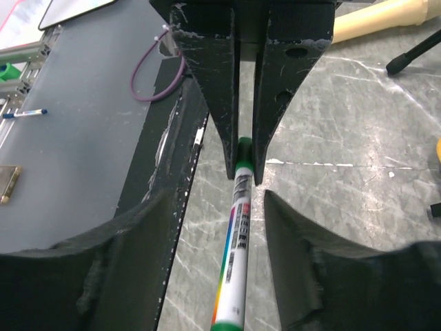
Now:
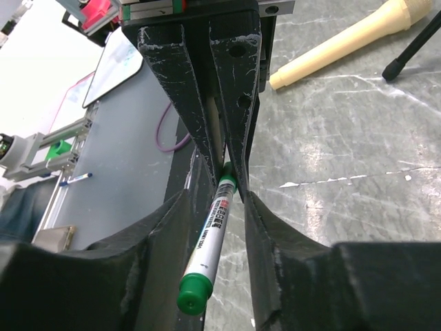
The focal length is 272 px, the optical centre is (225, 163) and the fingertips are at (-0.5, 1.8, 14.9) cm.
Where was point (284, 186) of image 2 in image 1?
[268, 162]
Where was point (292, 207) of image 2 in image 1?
[274, 185]
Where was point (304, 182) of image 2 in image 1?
[289, 161]
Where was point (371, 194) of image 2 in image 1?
[354, 184]
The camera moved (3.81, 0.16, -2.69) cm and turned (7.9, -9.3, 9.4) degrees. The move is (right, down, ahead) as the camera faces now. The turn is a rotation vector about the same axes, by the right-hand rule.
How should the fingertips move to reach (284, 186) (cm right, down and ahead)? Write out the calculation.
In image 1: (268, 162)
Lens distortion: small
Without the rotation = (268, 162) rotated by (-7.9, 9.3, -9.4) degrees = (318, 189)
Parallax in x = 318 − 284 = 34 px
Pixels from centre = 318 − 225 = 93 px
Depth = (focal length × move right − pixels from centre × move ahead) ÷ parallax = (272 × 3.81 − 93 × (-2.69)) ÷ 34 = (1036.32 − (-250.17)) ÷ 34 = 1286.49 ÷ 34 = 37.8 cm
Right of the camera = (x − centre x) × depth ÷ focal length = (284 − 225) × 37.8 ÷ 272 = 8.2 cm
Down from the camera = (y − centre y) × depth ÷ focal length = (186 − 163) × 37.8 ÷ 272 = 3.2 cm
From the fingertips = (right, down, depth) − fingertips = (8.2, 3.2, 37.8) − (-0.5, 1.8, 14.9) = (8.7, 1.4, 22.9) cm
Is that point where the fingertips would close? no
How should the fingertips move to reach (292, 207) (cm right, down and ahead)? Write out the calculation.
In image 1: (274, 185)
Lens distortion: small
Without the rotation = (274, 185) rotated by (-7.9, 9.3, -9.4) degrees = (329, 213)
Parallax in x = 329 − 292 = 37 px
Pixels from centre = 329 − 225 = 104 px
Depth = (focal length × move right − pixels from centre × move ahead) ÷ parallax = (272 × 3.81 − 104 × (-2.69)) ÷ 37 = (1036.32 − (-279.76)) ÷ 37 = 1316.08 ÷ 37 = 35.6 cm
Right of the camera = (x − centre x) × depth ÷ focal length = (292 − 225) × 35.6 ÷ 272 = 8.8 cm
Down from the camera = (y − centre y) × depth ÷ focal length = (207 − 163) × 35.6 ÷ 272 = 5.8 cm
From the fingertips = (right, down, depth) − fingertips = (8.8, 5.8, 35.6) − (-0.5, 1.8, 14.9) = (9.3, 4.0, 20.7) cm
Is that point where the fingertips would close? no
